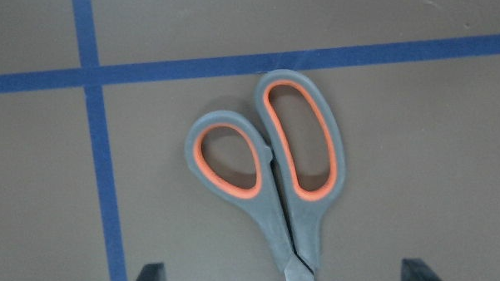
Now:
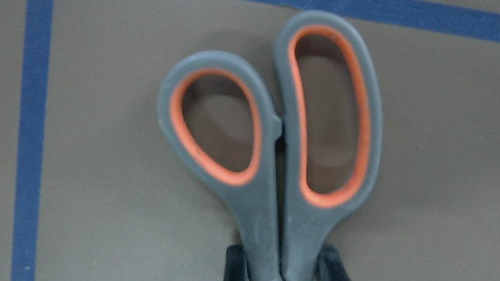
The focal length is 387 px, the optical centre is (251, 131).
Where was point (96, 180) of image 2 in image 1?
[159, 221]
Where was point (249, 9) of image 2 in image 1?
[236, 81]
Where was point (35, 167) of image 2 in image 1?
[115, 221]
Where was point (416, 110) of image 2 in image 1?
[370, 121]
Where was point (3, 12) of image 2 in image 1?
[73, 122]
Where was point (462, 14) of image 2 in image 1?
[385, 48]
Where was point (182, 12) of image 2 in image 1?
[192, 94]
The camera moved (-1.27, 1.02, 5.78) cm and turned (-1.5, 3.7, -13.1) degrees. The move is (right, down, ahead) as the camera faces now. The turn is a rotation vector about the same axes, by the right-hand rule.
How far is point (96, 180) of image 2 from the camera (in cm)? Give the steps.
Match in image 1: (159, 221)
Lens distortion: small
With the camera's turn undone = (159, 221) rotated by (1.5, -3.7, 13.1) degrees = (116, 186)
Shift in x = 116 - 96 = 20 px
Pixels from centre = 116 - 251 = -135 px
Depth = (focal length × move right - pixels from centre × move ahead) / shift = (387 × (-1.27) - (-135) × 5.78) / 20 = (-491.49 - (-780.3)) / 20 = 288.81 / 20 = 14.4 cm
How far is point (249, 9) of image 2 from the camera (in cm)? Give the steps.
Match in image 1: (236, 81)
Lens distortion: small
With the camera's turn undone = (236, 81) rotated by (1.5, -3.7, 13.1) degrees = (224, 66)
Shift in y = 66 - 9 = 57 px
Pixels from centre = 66 - 131 = -65 px
Depth = (focal length × move down - pixels from centre × move ahead) / shift = (387 × 1.02 - (-65) × 5.78) / 57 = (394.74 - (-375.7)) / 57 = 770.44 / 57 = 13.5 cm
